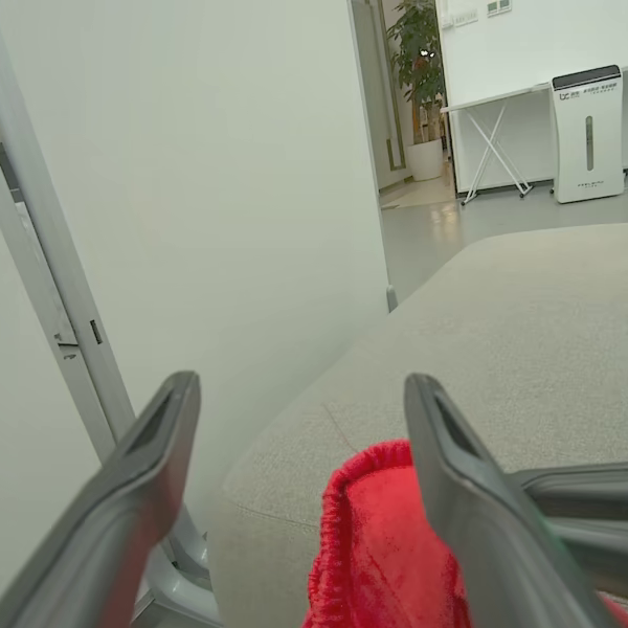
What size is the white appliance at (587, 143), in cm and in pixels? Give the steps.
True size ≈ 65.5 cm
Opposite edges: (586, 71), (589, 197)
Apparent size = √((589 - 586)² + (197 - 71)²) = 126 px
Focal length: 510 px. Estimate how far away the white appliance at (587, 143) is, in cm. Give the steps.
Distance from the camera = focal length · true size / apparent size = 510 · 65.5 / 126 = 265.1 cm
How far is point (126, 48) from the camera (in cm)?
71.7
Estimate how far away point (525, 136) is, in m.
3.16
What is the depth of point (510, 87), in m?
3.10
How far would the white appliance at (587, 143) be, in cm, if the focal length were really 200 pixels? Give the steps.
Distance from the camera = focal length · true size / apparent size = 200 · 65.5 / 126 = 104.0 cm
